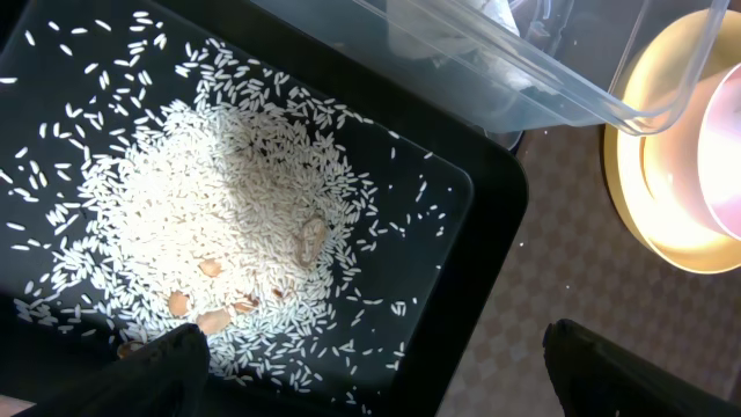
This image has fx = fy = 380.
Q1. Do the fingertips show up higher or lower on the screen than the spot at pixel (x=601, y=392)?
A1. Higher.

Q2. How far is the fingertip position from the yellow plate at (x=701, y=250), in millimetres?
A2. 315 mm.

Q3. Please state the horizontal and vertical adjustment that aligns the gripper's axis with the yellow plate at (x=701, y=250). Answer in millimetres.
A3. Right 251 mm, down 82 mm.

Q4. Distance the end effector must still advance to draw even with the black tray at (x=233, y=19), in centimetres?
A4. 13.2 cm.

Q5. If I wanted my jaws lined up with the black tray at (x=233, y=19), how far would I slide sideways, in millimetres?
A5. Left 68 mm.

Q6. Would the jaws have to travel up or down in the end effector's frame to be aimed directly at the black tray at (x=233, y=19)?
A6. Up.

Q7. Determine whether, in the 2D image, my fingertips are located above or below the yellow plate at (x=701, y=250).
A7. Below.

